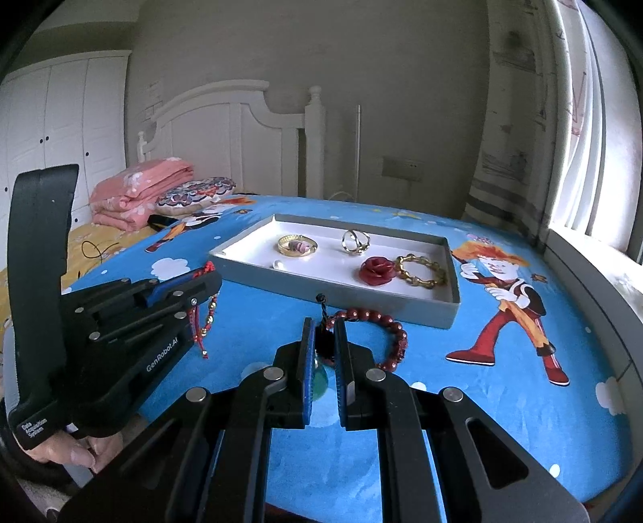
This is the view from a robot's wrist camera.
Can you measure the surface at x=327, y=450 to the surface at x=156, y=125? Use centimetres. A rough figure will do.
200 centimetres

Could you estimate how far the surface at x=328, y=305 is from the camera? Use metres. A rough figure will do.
0.26 metres

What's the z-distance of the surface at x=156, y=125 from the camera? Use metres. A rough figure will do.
1.27 metres

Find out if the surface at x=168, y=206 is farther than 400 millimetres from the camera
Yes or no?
yes

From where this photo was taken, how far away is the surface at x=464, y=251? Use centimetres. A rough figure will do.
38 centimetres

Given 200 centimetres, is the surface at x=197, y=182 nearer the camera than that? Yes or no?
yes

